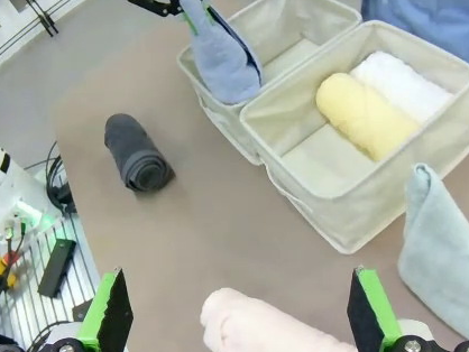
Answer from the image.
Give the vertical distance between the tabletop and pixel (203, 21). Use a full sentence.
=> Relative to the tabletop, the height of pixel (203, 21) is 27.1 centimeters.
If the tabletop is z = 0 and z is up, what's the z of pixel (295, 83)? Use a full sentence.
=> Relative to the tabletop, the height of pixel (295, 83) is 11.6 centimeters.
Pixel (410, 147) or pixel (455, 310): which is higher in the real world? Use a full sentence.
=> The one that's higher is pixel (410, 147).
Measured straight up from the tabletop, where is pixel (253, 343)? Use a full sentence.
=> Measured up from the tabletop, pixel (253, 343) is at 7.3 centimeters.
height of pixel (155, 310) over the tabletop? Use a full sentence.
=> Pixel (155, 310) is 0.0 centimeters above the tabletop.
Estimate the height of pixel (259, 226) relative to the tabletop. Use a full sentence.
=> Measured up from the tabletop, pixel (259, 226) is at 0.0 centimeters.
